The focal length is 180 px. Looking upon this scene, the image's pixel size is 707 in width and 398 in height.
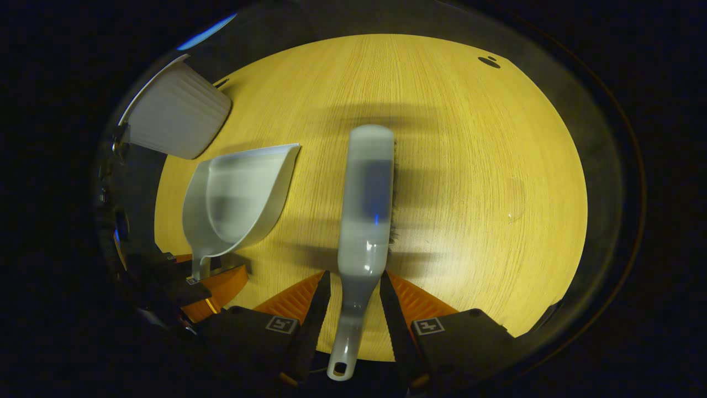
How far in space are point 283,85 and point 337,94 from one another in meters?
0.122

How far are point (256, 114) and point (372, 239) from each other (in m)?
0.279

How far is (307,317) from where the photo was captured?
76mm

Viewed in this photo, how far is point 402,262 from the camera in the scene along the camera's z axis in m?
0.155

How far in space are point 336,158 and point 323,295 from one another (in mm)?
149

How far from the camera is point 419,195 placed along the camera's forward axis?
160 millimetres

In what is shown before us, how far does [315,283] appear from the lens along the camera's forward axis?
12.1 cm

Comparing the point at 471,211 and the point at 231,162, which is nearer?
the point at 471,211

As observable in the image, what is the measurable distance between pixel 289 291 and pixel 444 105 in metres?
0.270

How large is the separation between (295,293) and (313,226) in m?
0.087

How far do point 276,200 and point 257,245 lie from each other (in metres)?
0.077

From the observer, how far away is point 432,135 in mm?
166

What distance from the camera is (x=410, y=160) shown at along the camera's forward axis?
167mm

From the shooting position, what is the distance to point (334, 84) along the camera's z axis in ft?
0.662

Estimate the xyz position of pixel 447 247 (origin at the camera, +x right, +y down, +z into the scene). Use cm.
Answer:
(8.9, 4.8, 14.9)

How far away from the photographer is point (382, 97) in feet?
0.603

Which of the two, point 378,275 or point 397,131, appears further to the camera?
point 397,131

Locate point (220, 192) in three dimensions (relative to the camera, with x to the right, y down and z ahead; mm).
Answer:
(-204, -18, 211)

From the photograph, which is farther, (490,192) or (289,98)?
(289,98)

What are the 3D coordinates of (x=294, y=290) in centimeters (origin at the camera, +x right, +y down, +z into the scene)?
(-4.3, 7.1, 10.7)

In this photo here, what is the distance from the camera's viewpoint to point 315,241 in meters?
0.177
